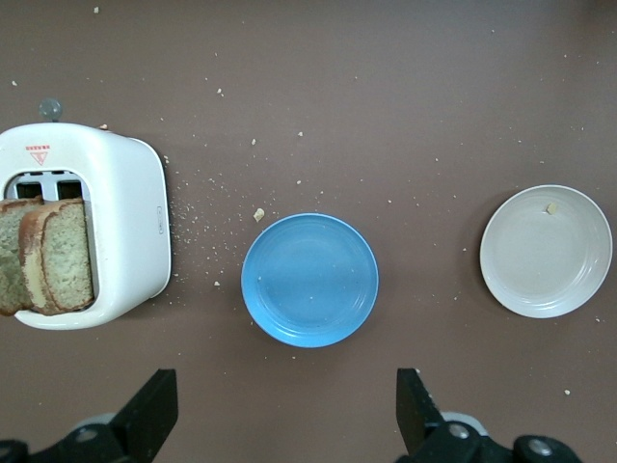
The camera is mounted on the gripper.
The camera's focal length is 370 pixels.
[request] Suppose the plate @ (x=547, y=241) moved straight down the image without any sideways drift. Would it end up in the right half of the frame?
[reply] yes
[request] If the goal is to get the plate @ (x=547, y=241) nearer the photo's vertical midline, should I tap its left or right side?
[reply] right
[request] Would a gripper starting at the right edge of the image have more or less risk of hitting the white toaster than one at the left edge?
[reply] less
